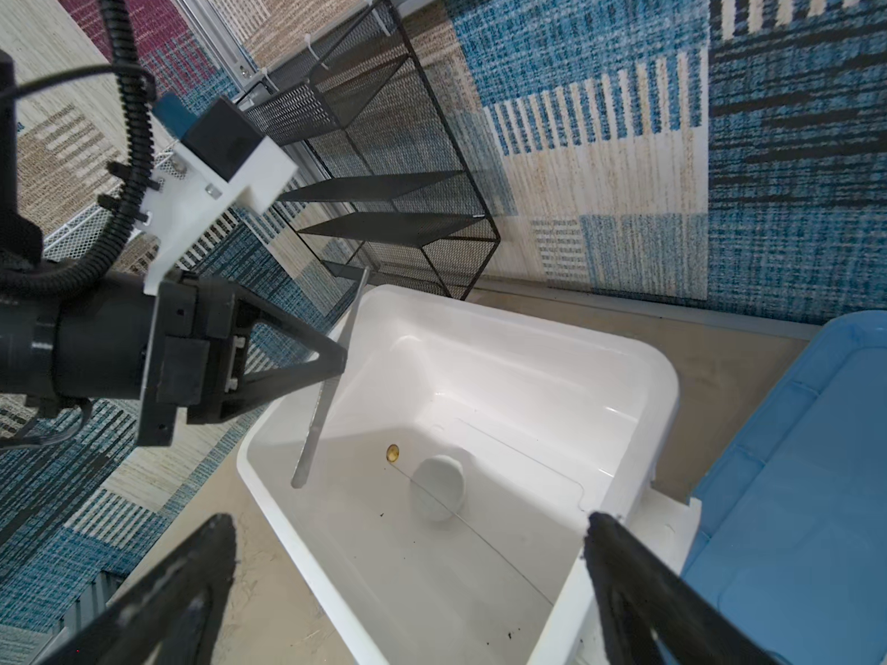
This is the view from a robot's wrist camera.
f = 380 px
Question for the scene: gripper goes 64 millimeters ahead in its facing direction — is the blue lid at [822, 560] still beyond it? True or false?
True.
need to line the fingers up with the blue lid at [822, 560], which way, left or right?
Right.
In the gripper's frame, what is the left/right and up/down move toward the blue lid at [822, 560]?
Right: 285 millimeters, down: 166 millimeters.
